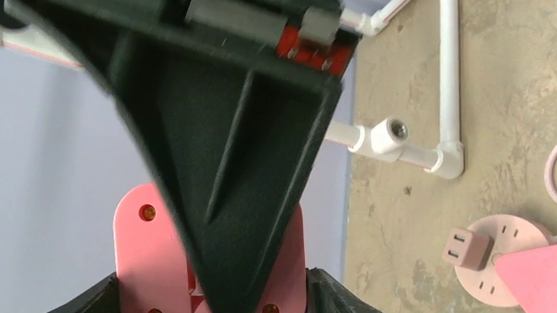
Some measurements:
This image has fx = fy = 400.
If you want to line up with the pink plug @ x=164, y=308, is it a left or a right move?
Left.

Is the small plug @ x=469, y=244 within a radius of 20 cm around the gripper fingertips?
No.

